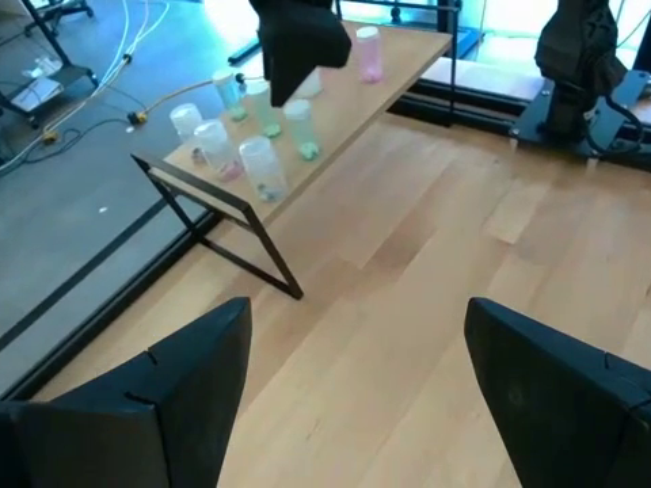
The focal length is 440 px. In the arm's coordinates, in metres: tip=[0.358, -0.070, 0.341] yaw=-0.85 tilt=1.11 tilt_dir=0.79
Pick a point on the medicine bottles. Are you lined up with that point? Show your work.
Medicine bottles: at (262, 160)
Where the gripper would land, going straight down: below the image
Offset right in the image ~ -0.085 m
Offset up in the image ~ 0.290 m
Image right, in the arm's axes = (cos(yaw), sin(yaw)) = (cos(-0.85), sin(-0.85)) = (0.660, -0.751)
Image up, in the arm's axes = (-sin(yaw), cos(yaw)) = (0.751, 0.660)
Move = offset right * image right + offset up * image up = -0.085 * (0.660, -0.751) + 0.290 * (0.751, 0.660) = (0.162, 0.255) m
Target = tip + move = (0.358, -0.070) + (0.162, 0.255) = (0.520, 0.185) m
Distance to move = sqrt(0.162**2 + 0.255**2) = 0.302 m
Lined up (within 0.02 m)? 0.302 >= 0.02, so no
